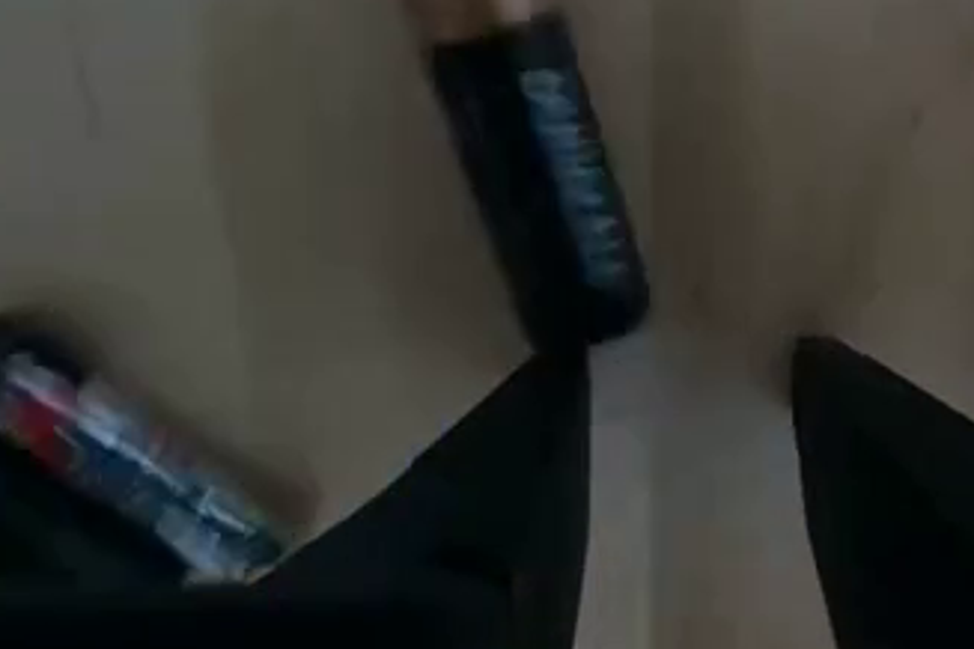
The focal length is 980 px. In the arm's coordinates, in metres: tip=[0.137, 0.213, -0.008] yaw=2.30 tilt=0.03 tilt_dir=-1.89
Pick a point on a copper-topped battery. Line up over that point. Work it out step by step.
Copper-topped battery: at (528, 135)
Spot straight below the gripper: (680, 365)
Error right in the image: about -0.016 m
Error up in the image: about 0.029 m
Image right, in the arm's axes = (cos(yaw), sin(yaw)) = (cos(2.30), sin(2.30)) = (-0.666, 0.746)
Image up, in the arm's axes = (-sin(yaw), cos(yaw)) = (-0.746, -0.666)
Move = error right * image right + error up * image up = -0.016 * (-0.666, 0.746) + 0.029 * (-0.746, -0.666) = (-0.011, -0.031) m
Goal = tip + move = (0.137, 0.213) + (-0.011, -0.031) = (0.126, 0.182) m
Distance to move = sqrt((-0.011)^2 + (-0.031)^2) = 0.033 m
Already lined up (within 0.02 m)? 0.033 >= 0.02, so no
